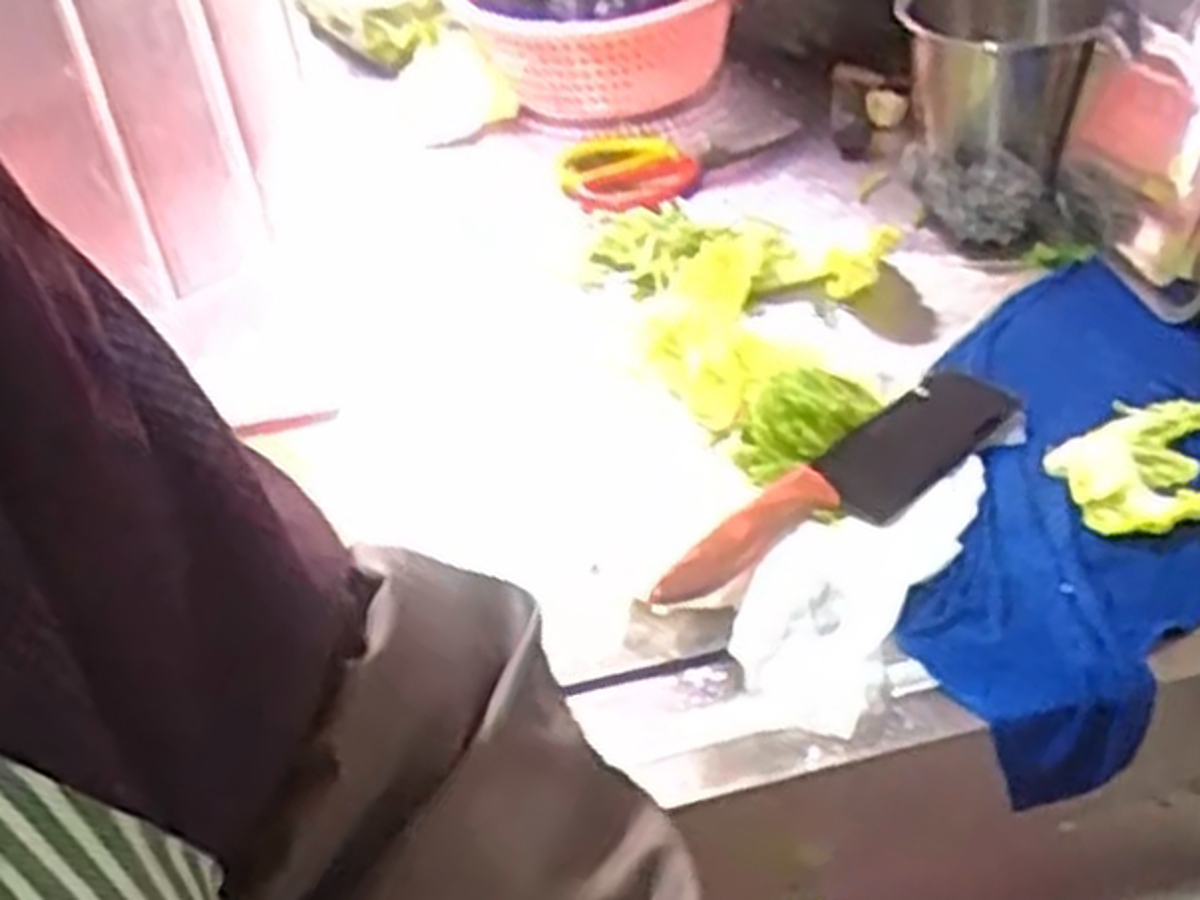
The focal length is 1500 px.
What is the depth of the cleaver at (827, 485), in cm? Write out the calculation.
Endpoints: (670, 608), (1000, 389)
Actual size: about 21.8 cm
Apparent size = sqrt((1000 - 670)^2 + (608 - 389)^2) = 396 px
Depth = focal length * actual size / apparent size = 1500 * 21.8 / 396 = 82.6 cm
